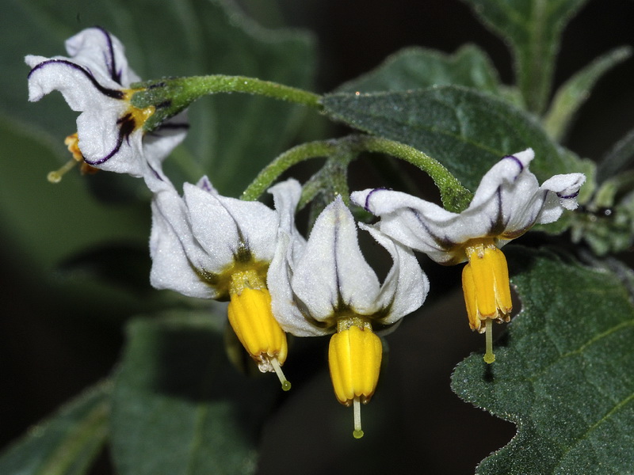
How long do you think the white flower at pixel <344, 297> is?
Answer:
1.0 cm.
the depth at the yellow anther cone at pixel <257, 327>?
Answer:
5.8 cm.
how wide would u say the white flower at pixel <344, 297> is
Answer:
0.7 cm.
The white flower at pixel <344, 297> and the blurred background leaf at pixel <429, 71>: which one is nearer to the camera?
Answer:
The white flower.
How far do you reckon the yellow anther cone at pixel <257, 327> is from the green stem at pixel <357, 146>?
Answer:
1.1 cm.
